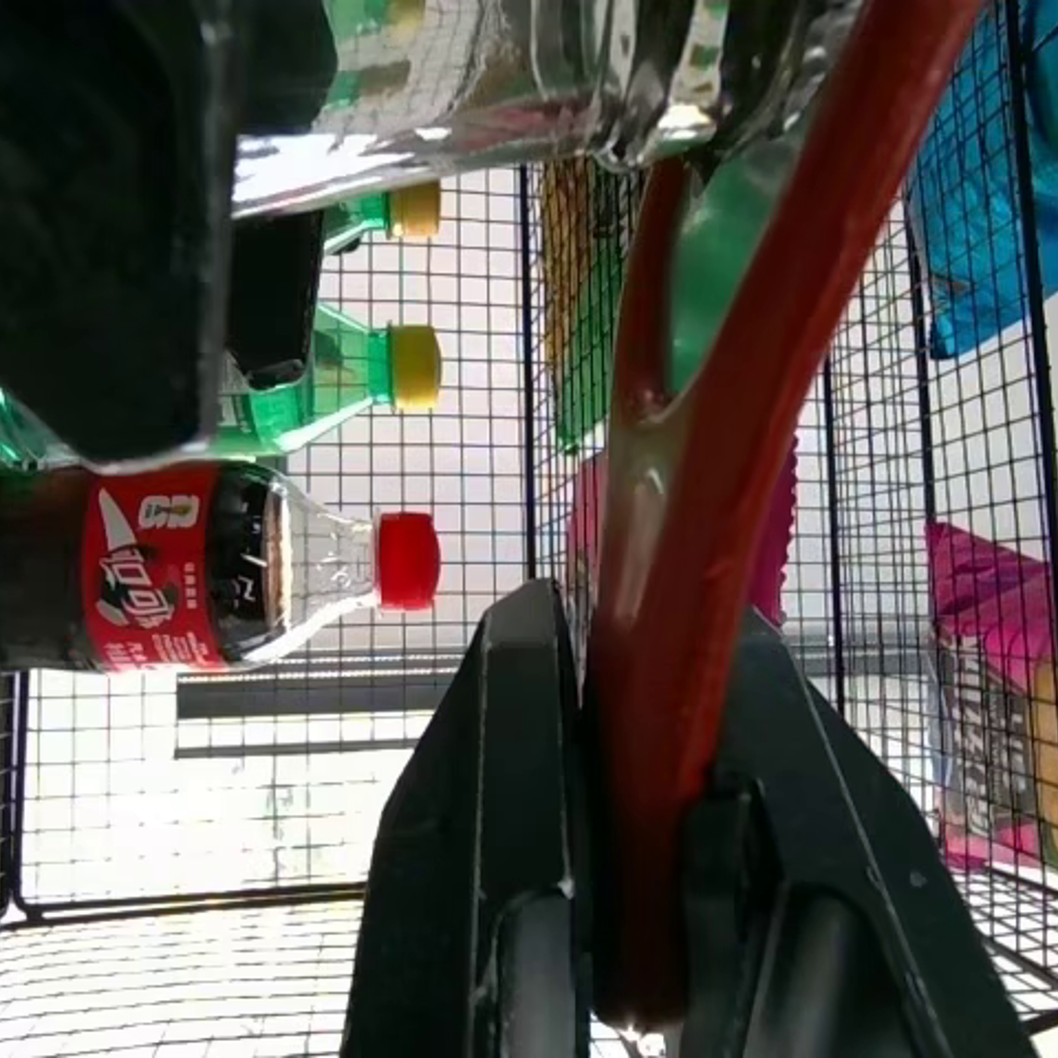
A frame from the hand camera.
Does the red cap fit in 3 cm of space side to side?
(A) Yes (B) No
A
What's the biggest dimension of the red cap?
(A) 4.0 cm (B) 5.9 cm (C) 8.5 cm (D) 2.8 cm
D
